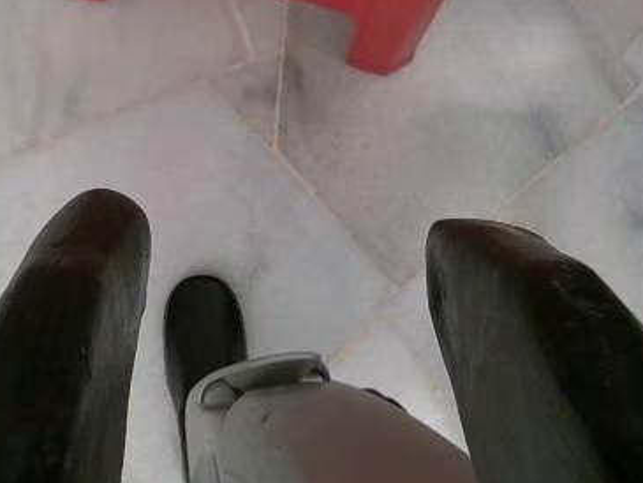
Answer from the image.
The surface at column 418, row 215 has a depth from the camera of 26.2 inches.
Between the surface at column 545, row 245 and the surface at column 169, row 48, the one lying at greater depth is the surface at column 169, row 48.
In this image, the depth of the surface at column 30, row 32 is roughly 24.0 inches.
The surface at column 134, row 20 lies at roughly 24.6 inches from the camera.
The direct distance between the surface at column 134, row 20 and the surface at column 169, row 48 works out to 1.6 inches.
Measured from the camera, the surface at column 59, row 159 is 24.1 inches away.
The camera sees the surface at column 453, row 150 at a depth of 26.5 inches.
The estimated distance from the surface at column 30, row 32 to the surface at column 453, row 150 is 15.7 inches.
